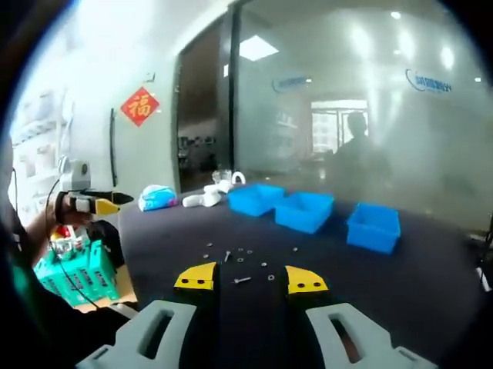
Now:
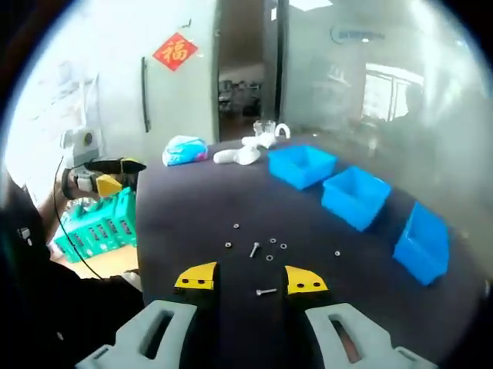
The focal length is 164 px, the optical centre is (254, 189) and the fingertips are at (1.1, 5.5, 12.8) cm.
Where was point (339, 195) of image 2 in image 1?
[289, 211]
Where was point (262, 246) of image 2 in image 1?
[232, 254]
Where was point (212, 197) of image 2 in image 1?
[187, 229]
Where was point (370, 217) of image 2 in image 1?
[319, 221]
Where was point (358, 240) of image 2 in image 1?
[311, 239]
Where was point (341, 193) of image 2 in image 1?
[290, 209]
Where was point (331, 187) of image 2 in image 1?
[281, 207]
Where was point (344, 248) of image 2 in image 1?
[300, 245]
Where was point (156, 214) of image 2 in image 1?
[141, 243]
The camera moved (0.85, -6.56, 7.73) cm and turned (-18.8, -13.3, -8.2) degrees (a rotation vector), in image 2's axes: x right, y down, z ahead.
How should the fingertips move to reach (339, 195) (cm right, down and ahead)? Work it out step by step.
Same point in image 1: (289, 211)
Lens distortion: small
Corrected for the turn = (289, 211) rotated by (18.8, 13.3, 8.2) degrees = (332, 164)
Disparity in y = 164 - 195 = -31 px
Pixels from centre = 164 - 189 = -25 px
Depth = (focal length * move down - pixels from centre * move ahead) / disparity = (164 * (-6.56) - (-25) * 7.73) / (-31) = (-1075.84 - (-193.25)) / (-31) = -882.59 / (-31) = 28.5 cm
Right of the camera: about 16.2 cm
Down from the camera: about 1.1 cm
From the fingertips = (right, down, depth) - fingertips = (16.2, 1.1, 28.5) - (1.1, 5.5, 12.8) = (15.1, -4.4, 15.7) cm
Is that point where the fingertips would close? no
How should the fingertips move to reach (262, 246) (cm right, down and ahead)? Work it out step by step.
Same point in image 1: (232, 254)
Lens distortion: small
Corrected for the turn = (232, 254) rotated by (18.8, 13.3, 8.2) degrees = (266, 196)
Disparity in y = 196 - 246 = -50 px
Pixels from centre = 196 - 189 = 7 px
Depth = (focal length * move down - pixels from centre * move ahead) / disparity = (164 * (-6.56) - 7 * 7.73) / (-50) = (-1075.84 - 54.11) / (-50) = -1129.95 / (-50) = 22.6 cm
Right of the camera: about 1.1 cm
Down from the camera: about 8.1 cm
From the fingertips = (right, down, depth) - fingertips = (1.1, 8.1, 22.6) - (1.1, 5.5, 12.8) = (0.0, 2.6, 9.8) cm
Is that point where the fingertips would close? no
